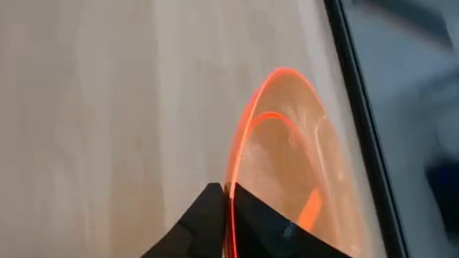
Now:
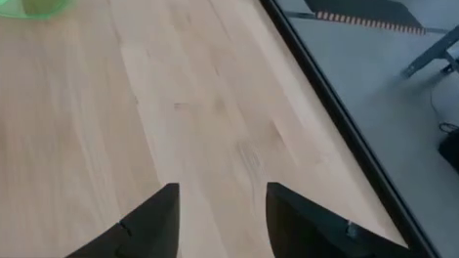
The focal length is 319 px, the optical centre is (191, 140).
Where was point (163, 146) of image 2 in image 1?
[173, 105]
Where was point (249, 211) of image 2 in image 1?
hidden
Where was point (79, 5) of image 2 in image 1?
out of view
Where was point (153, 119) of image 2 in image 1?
[169, 72]
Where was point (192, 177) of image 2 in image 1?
[195, 148]
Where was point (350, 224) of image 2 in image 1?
on the gripper
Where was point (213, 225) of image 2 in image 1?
hidden
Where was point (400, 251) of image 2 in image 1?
on the gripper
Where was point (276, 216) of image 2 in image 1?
on the gripper
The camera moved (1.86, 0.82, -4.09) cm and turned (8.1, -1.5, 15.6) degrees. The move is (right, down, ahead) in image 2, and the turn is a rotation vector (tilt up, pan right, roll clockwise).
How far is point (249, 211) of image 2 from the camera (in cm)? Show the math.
Match in image 1: hidden, so can't triangulate
Estimated depth ≈ 35.3 cm
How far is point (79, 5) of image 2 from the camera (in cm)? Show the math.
Match in image 1: out of view, so can't triangulate
Estimated depth ≈ 43.4 cm
